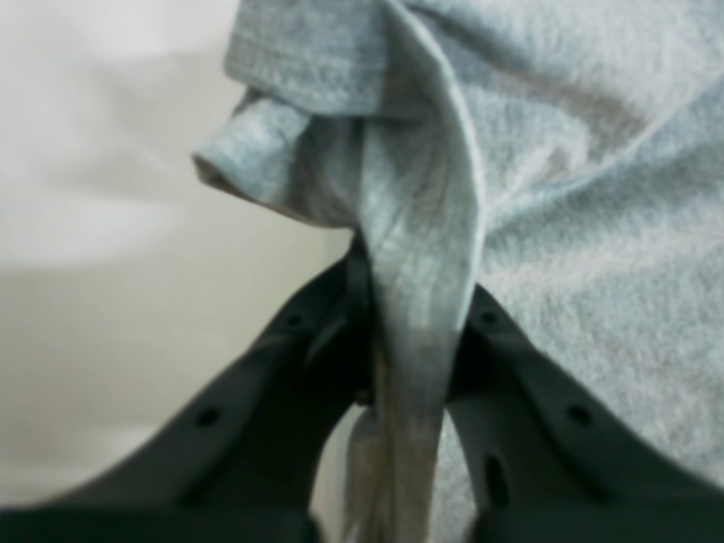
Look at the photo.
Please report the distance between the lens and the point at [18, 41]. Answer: about 184 mm
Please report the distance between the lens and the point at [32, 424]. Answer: about 226 mm
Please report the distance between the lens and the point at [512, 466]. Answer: about 69 mm
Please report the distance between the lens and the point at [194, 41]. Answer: about 161 mm
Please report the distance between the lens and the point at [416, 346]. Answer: about 89 mm
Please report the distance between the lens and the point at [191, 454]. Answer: about 57 mm
